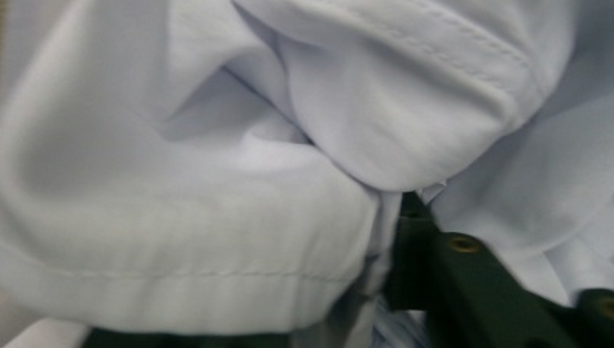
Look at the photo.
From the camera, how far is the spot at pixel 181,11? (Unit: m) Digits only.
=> 0.078
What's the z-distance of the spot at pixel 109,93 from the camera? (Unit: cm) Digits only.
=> 7.3
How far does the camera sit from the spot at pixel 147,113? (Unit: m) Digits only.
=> 0.077
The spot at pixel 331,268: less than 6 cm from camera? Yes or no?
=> No.
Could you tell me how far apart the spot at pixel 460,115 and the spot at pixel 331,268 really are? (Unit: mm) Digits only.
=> 47
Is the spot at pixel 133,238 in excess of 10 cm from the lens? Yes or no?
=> No.
